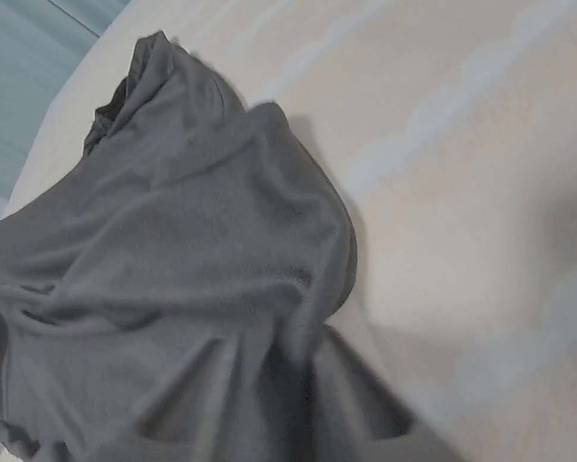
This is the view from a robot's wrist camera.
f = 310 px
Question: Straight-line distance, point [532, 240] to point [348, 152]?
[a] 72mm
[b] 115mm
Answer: a

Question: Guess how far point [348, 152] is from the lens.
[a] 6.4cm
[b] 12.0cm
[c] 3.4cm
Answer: b

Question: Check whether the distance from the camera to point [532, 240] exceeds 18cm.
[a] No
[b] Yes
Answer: a

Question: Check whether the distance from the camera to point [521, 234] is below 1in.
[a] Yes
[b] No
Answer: b

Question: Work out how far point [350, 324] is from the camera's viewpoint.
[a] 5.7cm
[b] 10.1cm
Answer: b

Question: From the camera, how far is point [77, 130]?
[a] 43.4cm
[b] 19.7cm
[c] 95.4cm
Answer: a

